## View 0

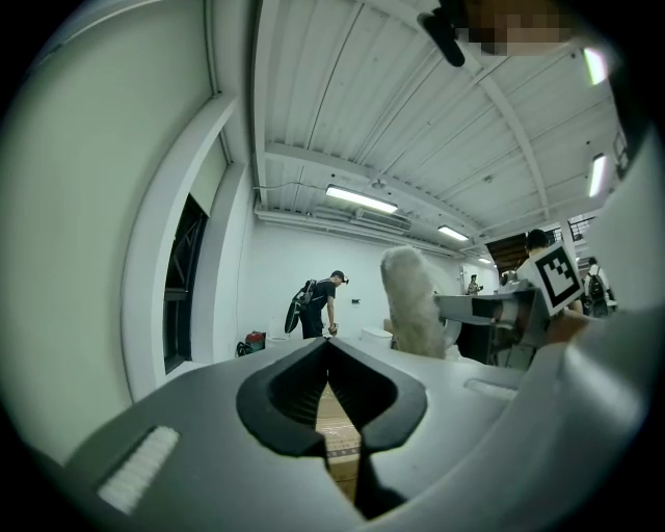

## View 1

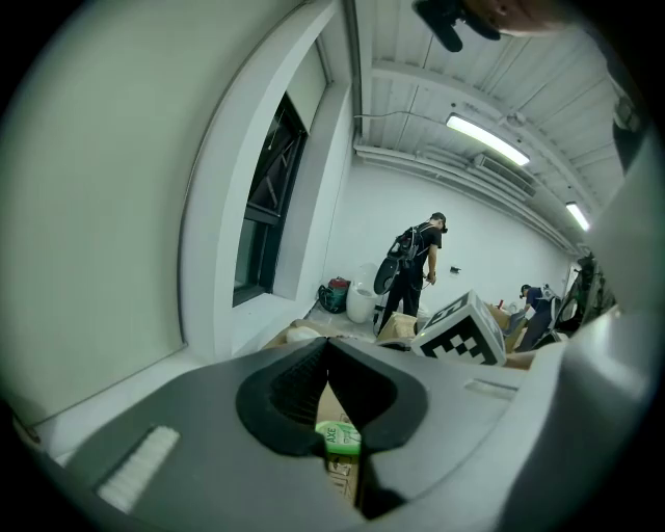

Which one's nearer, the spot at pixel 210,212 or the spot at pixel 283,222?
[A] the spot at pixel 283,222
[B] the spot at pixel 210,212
B

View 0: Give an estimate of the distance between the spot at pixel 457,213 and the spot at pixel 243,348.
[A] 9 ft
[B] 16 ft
B

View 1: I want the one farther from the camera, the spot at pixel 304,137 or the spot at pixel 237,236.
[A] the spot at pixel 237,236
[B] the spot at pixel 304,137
B

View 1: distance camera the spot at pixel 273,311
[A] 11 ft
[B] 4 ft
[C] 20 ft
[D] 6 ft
B

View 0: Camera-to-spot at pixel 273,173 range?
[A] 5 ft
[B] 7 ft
B

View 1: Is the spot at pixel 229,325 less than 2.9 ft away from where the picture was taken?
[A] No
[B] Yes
B

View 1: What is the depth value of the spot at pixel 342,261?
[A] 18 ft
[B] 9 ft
B

